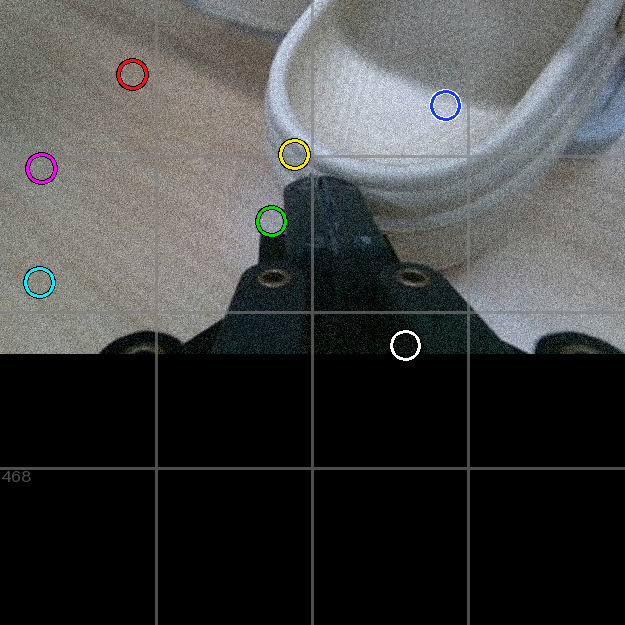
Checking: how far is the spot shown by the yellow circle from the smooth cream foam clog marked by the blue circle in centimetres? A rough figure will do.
Roughly 6 centimeters in a straight line.

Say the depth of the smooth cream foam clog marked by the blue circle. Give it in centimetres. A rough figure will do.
Roughly 14 centimeters from the viewpoint.

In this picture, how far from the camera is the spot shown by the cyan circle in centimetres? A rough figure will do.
Maybe 17 centimeters.

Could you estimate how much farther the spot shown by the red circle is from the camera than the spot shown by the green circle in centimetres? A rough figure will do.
The gap is 6 centimeters.

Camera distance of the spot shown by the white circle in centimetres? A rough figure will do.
Depth: 6 centimeters.

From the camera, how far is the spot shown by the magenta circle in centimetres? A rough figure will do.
Roughly 20 centimeters from the viewpoint.

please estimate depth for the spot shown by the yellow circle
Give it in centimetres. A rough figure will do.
Looks like 12 centimeters.

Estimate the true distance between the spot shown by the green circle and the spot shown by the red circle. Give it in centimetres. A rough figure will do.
Approximately 12 centimeters.

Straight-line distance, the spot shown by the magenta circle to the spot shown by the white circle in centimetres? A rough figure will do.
It's about 21 centimeters.

